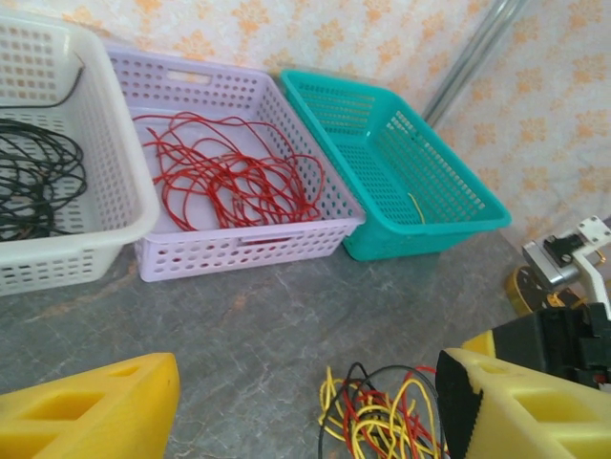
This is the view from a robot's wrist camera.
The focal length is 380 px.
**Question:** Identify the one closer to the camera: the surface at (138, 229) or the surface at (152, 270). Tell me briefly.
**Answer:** It's the surface at (138, 229).

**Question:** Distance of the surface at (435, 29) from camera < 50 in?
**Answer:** yes

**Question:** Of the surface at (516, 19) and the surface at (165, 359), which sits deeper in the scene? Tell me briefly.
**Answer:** The surface at (516, 19) is further.

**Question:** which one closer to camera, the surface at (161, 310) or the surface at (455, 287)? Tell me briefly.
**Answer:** The surface at (161, 310), by the look of it.

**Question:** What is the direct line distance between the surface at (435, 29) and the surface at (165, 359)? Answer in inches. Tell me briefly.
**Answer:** ~31.4 in

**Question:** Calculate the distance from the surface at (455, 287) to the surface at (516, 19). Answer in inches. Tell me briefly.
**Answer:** Close to 21.6 in.

